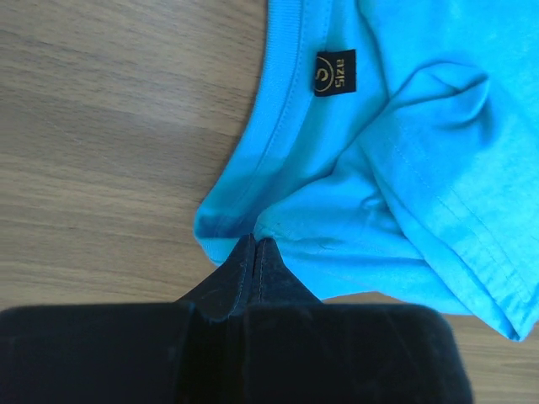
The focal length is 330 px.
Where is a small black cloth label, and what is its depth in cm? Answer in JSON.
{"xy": [335, 66], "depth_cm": 12.8}
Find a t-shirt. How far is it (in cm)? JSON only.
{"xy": [390, 181], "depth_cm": 14.7}
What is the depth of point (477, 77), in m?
0.13
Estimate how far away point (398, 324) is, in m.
0.03
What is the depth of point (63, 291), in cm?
19.1
